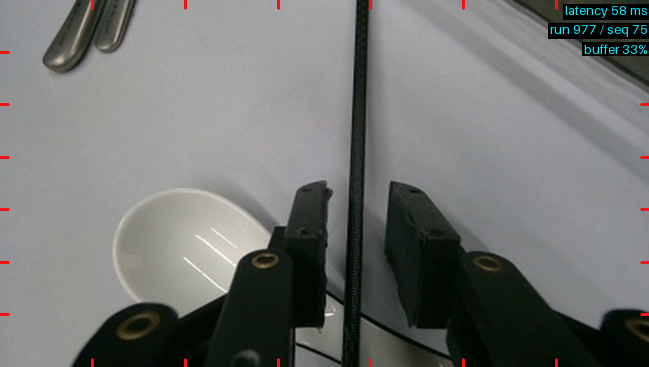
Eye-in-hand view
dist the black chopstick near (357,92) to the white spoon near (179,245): 9cm
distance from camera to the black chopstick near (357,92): 14cm
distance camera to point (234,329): 5cm
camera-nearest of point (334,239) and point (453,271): point (453,271)
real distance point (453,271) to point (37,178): 18cm
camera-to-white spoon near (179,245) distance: 11cm
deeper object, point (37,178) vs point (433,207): point (37,178)
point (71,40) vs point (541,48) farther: point (71,40)
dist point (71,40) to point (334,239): 17cm
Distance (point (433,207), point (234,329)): 5cm
